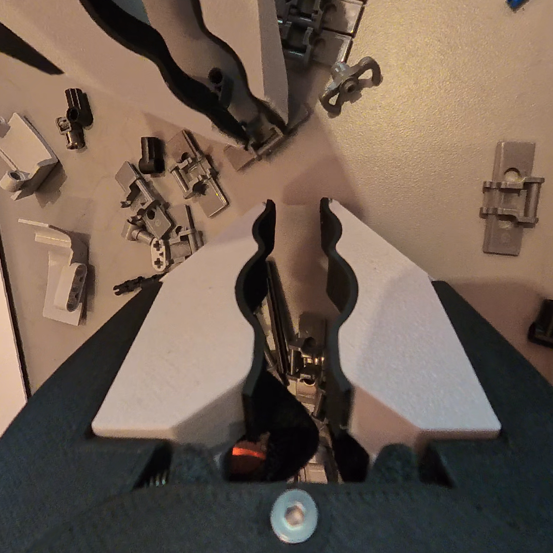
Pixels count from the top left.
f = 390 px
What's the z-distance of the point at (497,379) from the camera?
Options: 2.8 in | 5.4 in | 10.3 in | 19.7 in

2.8 in

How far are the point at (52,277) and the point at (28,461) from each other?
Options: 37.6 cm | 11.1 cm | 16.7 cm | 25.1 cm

16.7 cm

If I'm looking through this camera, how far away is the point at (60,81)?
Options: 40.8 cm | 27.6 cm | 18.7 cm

18.7 cm

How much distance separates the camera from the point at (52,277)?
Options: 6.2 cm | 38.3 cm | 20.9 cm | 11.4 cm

20.9 cm

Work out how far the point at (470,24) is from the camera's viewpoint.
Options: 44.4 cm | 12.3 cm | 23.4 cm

12.3 cm

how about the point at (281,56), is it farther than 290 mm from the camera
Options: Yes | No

No

